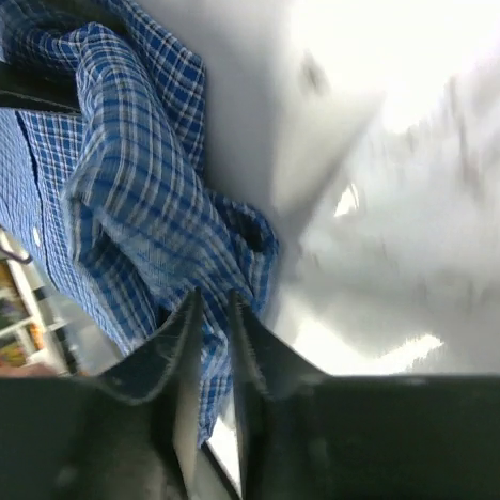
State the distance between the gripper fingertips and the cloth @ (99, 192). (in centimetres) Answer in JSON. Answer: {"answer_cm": 5.8}
